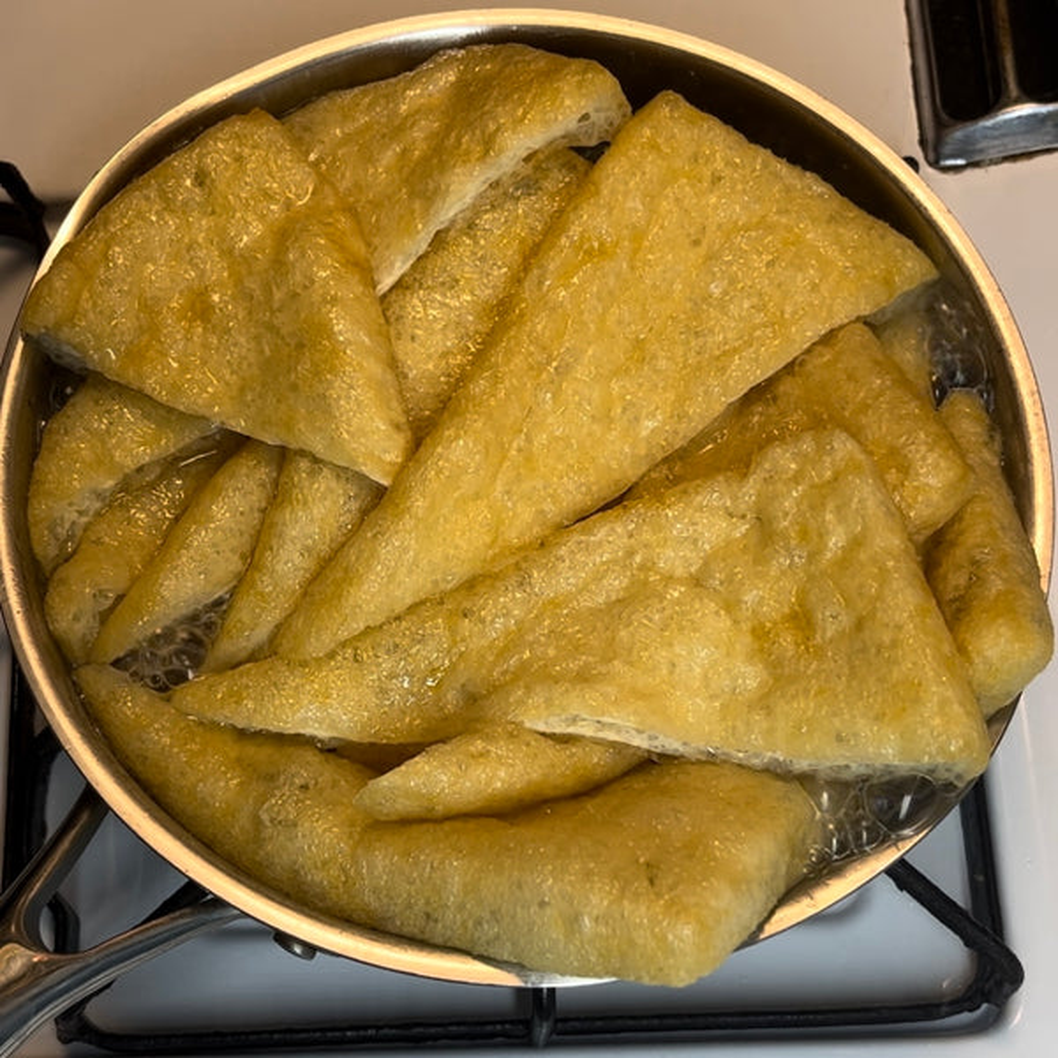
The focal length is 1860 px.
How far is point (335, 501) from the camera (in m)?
0.452
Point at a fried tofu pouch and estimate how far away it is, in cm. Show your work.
Location: (672, 635)
Opposite edges: (171, 699), (933, 607)
Size in the image = √((933 − 171)² + (699 − 607)²) = 768 px
Real size ≈ 18.0 cm
Distance from the camera = focal length × real size ÷ size in the image = 1860 × 18.0 ÷ 768 = 43.6 cm
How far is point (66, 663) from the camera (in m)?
0.469
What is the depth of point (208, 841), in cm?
45.0
